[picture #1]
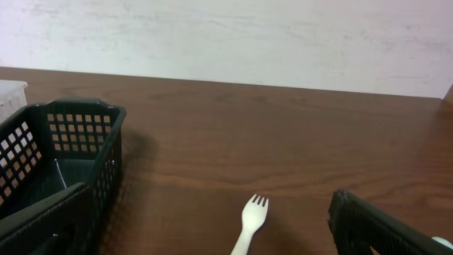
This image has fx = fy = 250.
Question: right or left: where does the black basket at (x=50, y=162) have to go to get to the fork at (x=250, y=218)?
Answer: right

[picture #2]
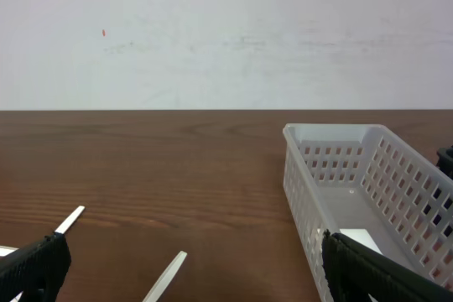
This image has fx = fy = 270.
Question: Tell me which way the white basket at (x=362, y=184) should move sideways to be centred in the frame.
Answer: left

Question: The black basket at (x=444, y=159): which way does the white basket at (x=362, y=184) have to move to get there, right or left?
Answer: right

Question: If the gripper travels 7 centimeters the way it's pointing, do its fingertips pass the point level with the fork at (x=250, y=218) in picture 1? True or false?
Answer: false

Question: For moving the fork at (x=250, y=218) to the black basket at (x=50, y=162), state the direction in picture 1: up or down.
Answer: up

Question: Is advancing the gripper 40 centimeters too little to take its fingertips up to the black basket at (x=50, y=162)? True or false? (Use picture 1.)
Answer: false

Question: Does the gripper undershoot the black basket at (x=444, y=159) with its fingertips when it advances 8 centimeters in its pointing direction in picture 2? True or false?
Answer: true

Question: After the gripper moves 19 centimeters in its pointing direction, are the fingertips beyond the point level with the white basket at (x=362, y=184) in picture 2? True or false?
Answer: false

